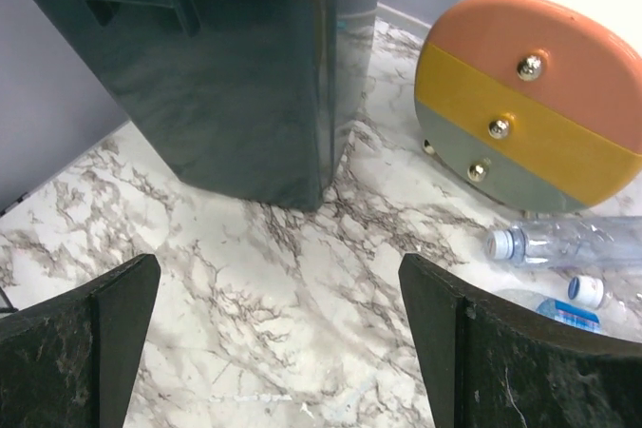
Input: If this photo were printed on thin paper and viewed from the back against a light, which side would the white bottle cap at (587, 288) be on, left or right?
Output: left
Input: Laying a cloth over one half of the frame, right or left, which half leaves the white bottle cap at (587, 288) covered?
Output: right
